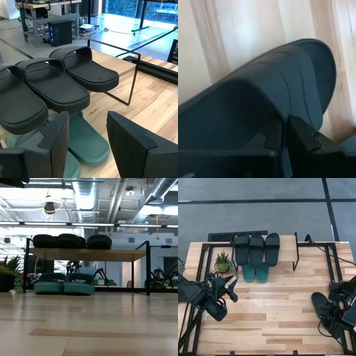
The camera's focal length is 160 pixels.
Question: Report the depth value at the black slides at (x=48, y=89). Roughly is fine.
Answer: 0.3 m

Question: depth of pixel (x=143, y=35)
Roughly is fine.
Answer: 3.9 m

Question: Estimate how far pixel (x=59, y=71) lies from pixel (x=157, y=28) in the physical scene. Roughly is fine.
Answer: 4.8 m

Question: Which one is closer to the lens, pixel (x=151, y=7) or pixel (x=136, y=129), in this image?
Answer: pixel (x=136, y=129)

Question: Checking: how far is pixel (x=59, y=71) from my camera right now? Roughly is fine.
Answer: 0.4 m

Question: From the camera, how far is pixel (x=92, y=28)? Roughly is fine.
Answer: 4.3 m

Question: Let me know the depth of pixel (x=157, y=28). Roughly is fine.
Answer: 4.5 m

